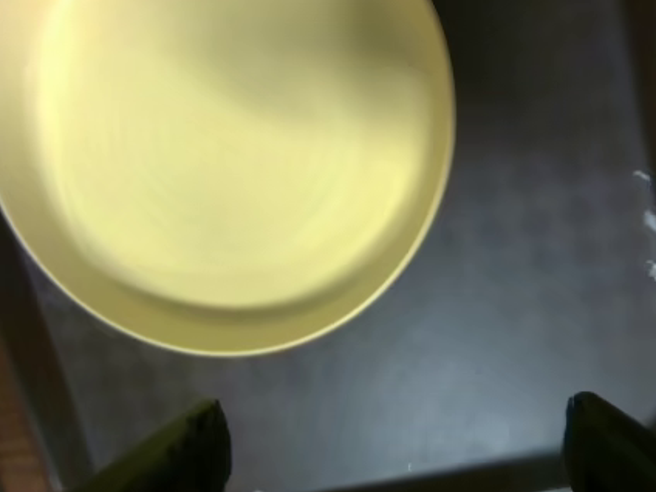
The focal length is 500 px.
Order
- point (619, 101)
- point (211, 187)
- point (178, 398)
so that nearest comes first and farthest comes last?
1. point (619, 101)
2. point (211, 187)
3. point (178, 398)

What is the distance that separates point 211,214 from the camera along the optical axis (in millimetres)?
223

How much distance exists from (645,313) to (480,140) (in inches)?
3.97

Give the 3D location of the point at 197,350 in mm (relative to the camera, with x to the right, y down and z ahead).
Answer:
(-55, 45, 224)

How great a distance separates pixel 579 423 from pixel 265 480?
19.6 centimetres

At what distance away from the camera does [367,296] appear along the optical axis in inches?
8.21

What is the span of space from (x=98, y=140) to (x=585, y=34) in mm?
204

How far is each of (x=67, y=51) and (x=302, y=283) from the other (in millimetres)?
137

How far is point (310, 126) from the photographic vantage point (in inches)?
8.24

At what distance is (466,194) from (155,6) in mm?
148

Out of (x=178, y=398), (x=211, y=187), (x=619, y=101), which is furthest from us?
(x=178, y=398)

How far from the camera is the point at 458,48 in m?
0.194

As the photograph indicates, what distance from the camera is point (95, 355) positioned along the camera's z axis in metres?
0.247

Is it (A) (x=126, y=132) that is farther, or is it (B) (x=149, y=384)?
(B) (x=149, y=384)

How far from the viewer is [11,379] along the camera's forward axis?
25.8 centimetres

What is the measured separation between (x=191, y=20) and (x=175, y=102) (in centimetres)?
3.4

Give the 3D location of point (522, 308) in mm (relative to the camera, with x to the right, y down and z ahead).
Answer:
(83, 27, 206)

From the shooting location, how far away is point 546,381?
209 mm

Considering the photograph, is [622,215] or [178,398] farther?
[178,398]

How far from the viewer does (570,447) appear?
8.1 cm

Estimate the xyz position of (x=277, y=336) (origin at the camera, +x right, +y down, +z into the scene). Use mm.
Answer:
(-21, 39, 222)

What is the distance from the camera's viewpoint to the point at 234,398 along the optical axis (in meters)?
0.237

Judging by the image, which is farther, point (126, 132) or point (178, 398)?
point (178, 398)
